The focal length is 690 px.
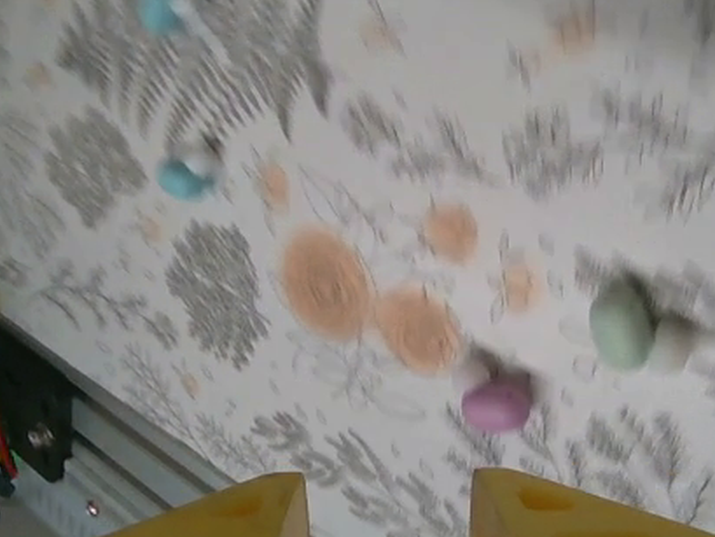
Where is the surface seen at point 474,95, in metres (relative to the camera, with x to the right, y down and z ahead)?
(0.034, -0.051, 0.197)

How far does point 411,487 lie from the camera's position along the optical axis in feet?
0.826

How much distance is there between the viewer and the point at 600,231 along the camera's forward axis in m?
0.186

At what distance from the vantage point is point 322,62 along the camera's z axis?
0.225 metres

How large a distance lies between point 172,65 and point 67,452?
0.800ft

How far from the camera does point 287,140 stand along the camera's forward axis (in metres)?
0.243

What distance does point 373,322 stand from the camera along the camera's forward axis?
0.794 ft

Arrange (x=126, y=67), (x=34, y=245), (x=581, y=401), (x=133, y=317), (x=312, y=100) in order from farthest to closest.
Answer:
(x=34, y=245)
(x=133, y=317)
(x=126, y=67)
(x=312, y=100)
(x=581, y=401)

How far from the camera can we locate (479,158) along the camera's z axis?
20.1 cm

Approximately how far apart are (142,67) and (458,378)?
0.178 m

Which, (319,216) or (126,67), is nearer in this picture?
(319,216)

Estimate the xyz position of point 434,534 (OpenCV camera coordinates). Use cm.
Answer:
(2.8, 9.7, 25.2)

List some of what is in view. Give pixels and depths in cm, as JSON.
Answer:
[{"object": "mint earbud", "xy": [619, 320], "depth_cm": 18.4}, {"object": "blue earbud", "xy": [184, 177], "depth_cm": 26.3}, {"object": "flowered mat", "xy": [341, 32], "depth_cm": 21.8}, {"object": "loose pink earbud", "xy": [495, 401], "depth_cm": 20.7}]

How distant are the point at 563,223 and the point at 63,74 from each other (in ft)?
0.785

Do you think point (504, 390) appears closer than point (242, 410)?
Yes

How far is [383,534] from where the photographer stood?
26.7 cm

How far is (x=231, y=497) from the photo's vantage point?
83 millimetres

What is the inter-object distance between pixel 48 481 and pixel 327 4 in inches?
13.54
